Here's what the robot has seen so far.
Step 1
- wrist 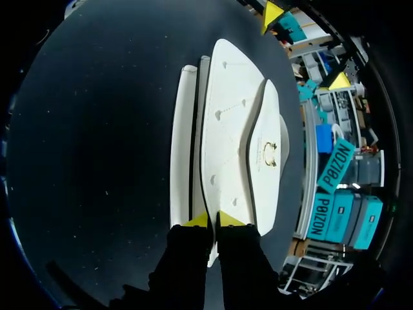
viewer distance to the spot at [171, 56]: 0.120 metres
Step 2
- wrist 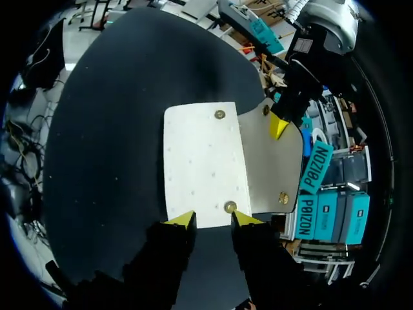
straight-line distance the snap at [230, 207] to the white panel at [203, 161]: 0.079 metres
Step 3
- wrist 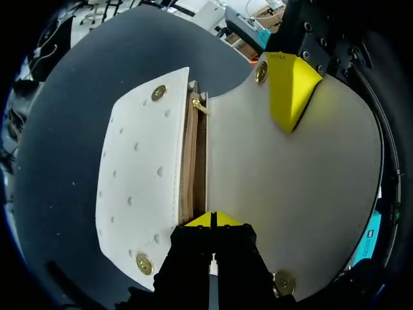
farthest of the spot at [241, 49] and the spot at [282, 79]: the spot at [241, 49]
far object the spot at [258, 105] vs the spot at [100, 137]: the spot at [100, 137]
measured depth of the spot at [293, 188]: 0.061 metres
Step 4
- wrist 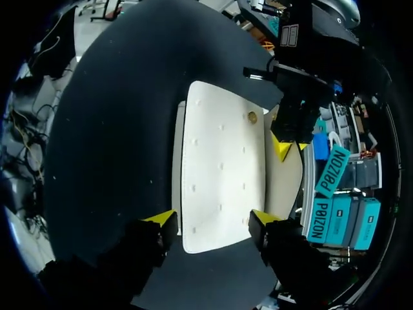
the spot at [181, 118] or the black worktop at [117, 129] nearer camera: the black worktop at [117, 129]
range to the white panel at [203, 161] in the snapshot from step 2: 0.207 metres
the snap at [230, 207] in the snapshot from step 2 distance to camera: 0.187 metres
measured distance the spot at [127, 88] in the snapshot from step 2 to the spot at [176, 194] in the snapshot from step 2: 0.228 metres
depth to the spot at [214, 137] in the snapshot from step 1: 0.097 metres
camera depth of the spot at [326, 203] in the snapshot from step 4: 0.672 metres
